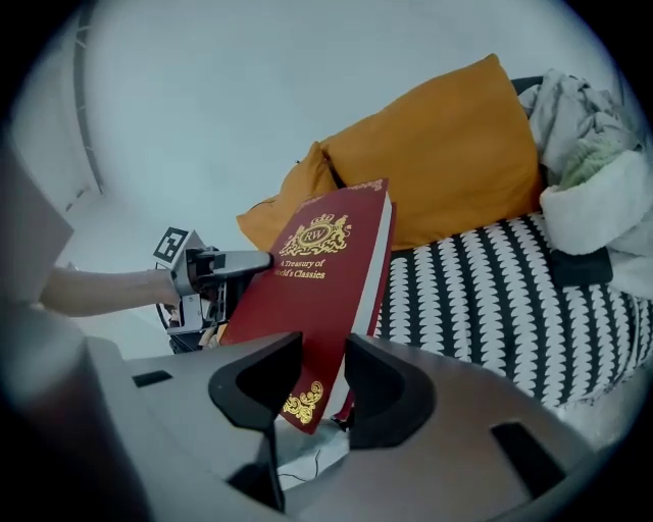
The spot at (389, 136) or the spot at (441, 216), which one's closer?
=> the spot at (389, 136)
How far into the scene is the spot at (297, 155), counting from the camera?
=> around 0.460 m
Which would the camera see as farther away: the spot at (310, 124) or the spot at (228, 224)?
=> the spot at (228, 224)
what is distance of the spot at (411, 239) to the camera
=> around 0.382 m
